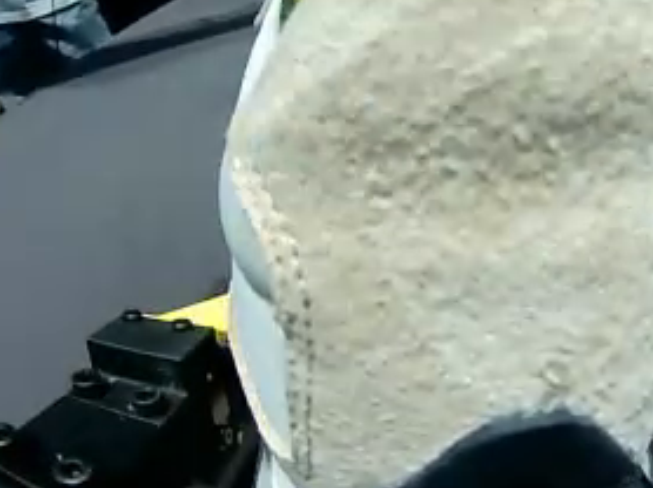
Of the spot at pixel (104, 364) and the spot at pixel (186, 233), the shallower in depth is the spot at pixel (104, 364).
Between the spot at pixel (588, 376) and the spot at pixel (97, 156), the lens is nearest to the spot at pixel (588, 376).
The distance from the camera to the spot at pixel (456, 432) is 5.4cm.
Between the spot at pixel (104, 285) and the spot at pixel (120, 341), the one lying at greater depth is the spot at pixel (104, 285).
